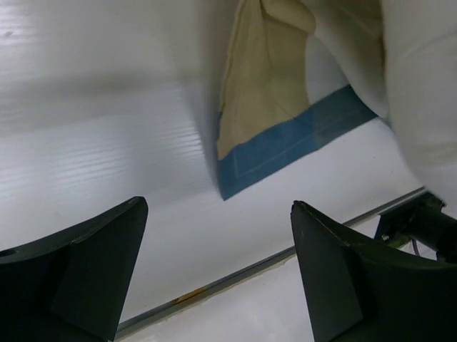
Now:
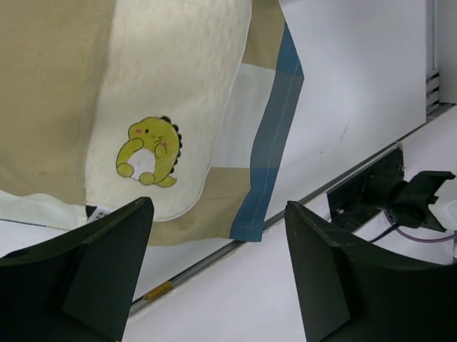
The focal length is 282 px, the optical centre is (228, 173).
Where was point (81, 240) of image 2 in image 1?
on the gripper
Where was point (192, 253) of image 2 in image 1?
[242, 258]
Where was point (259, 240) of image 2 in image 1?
hidden
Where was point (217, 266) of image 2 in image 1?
[261, 277]
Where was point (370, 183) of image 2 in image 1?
[419, 215]
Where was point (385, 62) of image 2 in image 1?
out of view
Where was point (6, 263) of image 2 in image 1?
on the gripper
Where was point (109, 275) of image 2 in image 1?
on the gripper
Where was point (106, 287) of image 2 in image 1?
on the gripper
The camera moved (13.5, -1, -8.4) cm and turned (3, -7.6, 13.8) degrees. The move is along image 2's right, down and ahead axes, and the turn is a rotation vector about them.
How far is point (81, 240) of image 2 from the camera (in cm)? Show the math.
Same point in image 1: it moves with the camera, so can't triangulate
Depth ~ 8.8 cm
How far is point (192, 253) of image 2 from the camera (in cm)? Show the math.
Same point in image 1: (242, 258)
Lens distortion: small
Without the rotation = (242, 258) rotated by (-3, 7.6, -13.8) degrees = (303, 266)
Shift in x = 303 - 192 = 111 px
Pixels from centre = 303 - 228 = 75 px
Depth = (focal length * move right - pixels from centre * move ahead) / shift = (282 * 13.5 - 75 * (-8.4)) / 111 = (3807 - (-630)) / 111 = 4437 / 111 = 40.0 cm
